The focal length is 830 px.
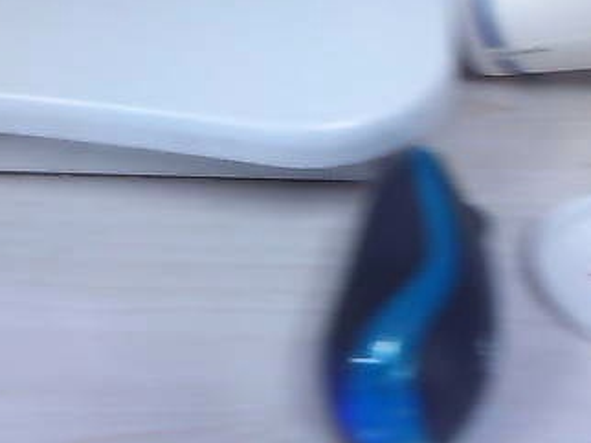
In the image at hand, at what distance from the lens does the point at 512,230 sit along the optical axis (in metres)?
0.297

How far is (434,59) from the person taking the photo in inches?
11.02

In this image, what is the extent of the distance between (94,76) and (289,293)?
9.9 cm

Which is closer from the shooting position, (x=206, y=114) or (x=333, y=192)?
(x=206, y=114)

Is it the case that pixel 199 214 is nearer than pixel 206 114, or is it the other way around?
pixel 206 114

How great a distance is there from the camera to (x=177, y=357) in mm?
272

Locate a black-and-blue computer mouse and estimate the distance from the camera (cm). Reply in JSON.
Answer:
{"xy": [413, 311], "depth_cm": 21.0}

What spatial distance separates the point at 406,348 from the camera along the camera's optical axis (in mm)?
206

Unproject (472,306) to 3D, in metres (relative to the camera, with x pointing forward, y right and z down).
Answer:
(0.219, 0.047, 0.022)

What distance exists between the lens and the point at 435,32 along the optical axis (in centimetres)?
29.1

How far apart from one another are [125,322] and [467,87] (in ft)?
0.577

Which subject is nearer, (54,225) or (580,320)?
(580,320)

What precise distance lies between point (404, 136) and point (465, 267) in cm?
6.0

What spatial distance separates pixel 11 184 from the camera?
335 millimetres

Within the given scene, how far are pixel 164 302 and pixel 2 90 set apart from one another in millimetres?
88

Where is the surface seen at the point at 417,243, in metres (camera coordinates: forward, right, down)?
(0.224, 0.033, 0.006)

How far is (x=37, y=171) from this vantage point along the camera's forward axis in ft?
1.079

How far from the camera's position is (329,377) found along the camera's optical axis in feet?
0.696
